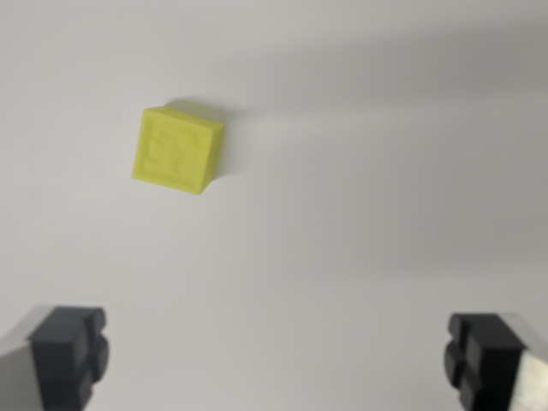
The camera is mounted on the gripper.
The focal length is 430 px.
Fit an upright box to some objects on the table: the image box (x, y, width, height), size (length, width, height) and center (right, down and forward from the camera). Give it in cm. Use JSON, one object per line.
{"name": "yellow cube", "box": [133, 107, 91, 87], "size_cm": [6.0, 5.7, 5.2], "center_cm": [-7.5, -4.8, 36.0]}

